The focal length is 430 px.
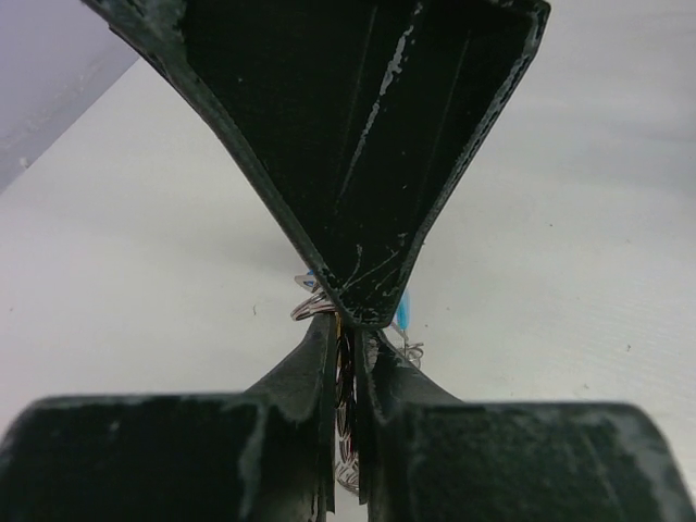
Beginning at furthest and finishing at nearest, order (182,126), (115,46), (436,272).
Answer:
1. (115,46)
2. (182,126)
3. (436,272)

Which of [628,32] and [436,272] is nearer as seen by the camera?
[436,272]

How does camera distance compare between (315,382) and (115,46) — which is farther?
(115,46)

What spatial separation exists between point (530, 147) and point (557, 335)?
181mm

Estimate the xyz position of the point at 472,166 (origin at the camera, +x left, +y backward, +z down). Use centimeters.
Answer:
(-10.6, -38.1, -8.4)

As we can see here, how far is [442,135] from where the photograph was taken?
0.284 ft

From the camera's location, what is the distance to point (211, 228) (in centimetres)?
40.1

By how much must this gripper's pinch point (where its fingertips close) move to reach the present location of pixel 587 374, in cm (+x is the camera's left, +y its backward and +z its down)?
(-15.1, -11.9, 5.4)

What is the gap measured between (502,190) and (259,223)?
0.218 meters

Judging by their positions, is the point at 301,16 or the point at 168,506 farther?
the point at 301,16

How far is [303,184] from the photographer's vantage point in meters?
0.082

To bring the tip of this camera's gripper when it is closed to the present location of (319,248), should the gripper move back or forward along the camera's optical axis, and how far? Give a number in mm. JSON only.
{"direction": "back", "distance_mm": 57}

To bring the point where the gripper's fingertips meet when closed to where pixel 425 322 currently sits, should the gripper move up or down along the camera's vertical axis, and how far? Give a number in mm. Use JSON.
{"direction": "down", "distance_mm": 26}

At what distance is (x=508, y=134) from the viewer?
395mm

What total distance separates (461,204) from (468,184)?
24mm

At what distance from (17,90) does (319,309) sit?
0.594 m

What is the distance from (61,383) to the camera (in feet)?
1.111

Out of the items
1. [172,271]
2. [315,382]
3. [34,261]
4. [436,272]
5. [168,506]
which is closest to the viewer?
[168,506]

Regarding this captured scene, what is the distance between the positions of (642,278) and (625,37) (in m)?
0.295

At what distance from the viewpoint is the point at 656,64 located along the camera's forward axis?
0.408 metres

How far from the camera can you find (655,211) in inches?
12.69

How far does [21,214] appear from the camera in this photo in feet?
1.538

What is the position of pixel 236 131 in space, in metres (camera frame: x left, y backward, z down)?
(0.020, -0.071, -0.022)

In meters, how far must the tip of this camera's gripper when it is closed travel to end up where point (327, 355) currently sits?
0.046

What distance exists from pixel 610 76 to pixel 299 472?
0.487 m

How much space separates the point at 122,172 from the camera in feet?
1.565

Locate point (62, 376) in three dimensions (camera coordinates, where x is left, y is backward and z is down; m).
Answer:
(0.238, -0.342, 0.095)
